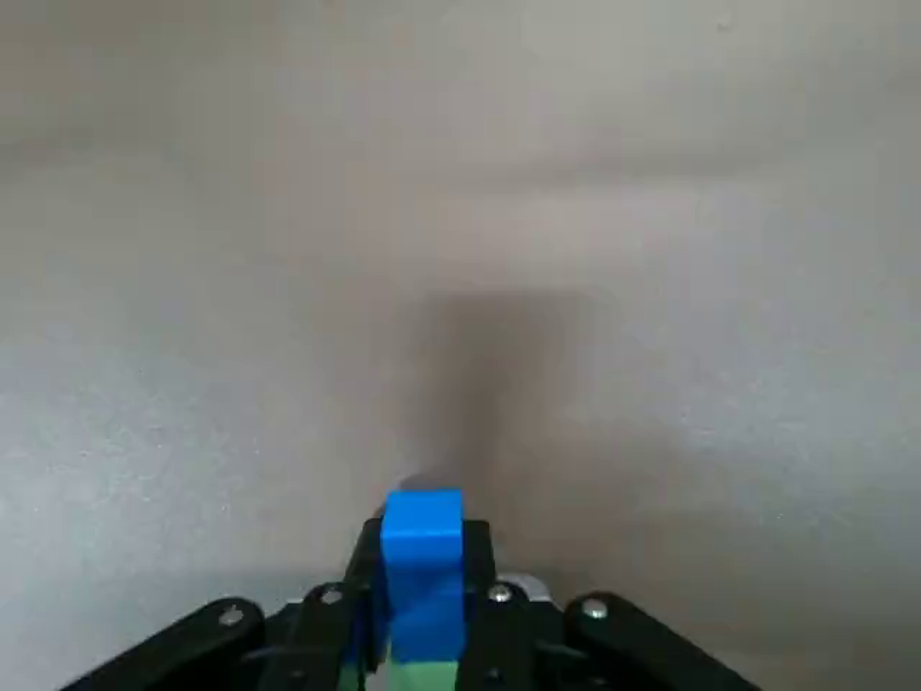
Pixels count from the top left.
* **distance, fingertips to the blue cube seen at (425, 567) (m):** 0.03
